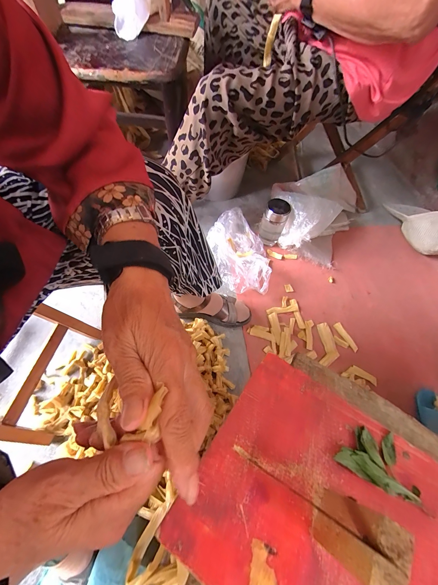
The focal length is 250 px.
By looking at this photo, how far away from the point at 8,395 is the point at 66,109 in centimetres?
69.6

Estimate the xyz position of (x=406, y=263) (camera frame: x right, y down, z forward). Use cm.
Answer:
(65.9, -10.0, 87.7)

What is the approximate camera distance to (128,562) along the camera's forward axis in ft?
1.425

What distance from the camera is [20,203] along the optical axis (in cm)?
30.4

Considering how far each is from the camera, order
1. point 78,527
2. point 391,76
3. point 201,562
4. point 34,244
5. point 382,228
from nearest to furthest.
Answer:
point 78,527 → point 201,562 → point 34,244 → point 391,76 → point 382,228

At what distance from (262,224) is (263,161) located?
363mm

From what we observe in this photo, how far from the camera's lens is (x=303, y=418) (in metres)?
0.222

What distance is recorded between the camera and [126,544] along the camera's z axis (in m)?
0.450

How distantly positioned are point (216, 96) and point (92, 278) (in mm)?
424

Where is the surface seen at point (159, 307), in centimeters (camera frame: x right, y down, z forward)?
(-4.4, 1.1, 18.7)

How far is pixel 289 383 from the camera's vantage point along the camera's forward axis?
23.7cm

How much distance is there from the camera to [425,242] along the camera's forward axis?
0.835m

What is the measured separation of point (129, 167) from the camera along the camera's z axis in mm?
246

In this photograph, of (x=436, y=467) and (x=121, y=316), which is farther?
(x=436, y=467)

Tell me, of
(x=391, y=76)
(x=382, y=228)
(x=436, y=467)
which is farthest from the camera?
(x=382, y=228)

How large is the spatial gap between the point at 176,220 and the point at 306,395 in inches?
10.77

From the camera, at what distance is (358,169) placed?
109.1 cm

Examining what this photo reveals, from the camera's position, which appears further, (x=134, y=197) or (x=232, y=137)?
(x=232, y=137)

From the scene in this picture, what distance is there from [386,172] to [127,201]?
1.225 meters

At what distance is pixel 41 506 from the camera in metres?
0.137

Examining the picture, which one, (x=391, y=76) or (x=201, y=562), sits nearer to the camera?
(x=201, y=562)

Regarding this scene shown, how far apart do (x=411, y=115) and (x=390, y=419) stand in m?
0.808

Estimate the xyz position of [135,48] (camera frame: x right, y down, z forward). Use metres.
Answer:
(-0.195, -0.567, 0.582)
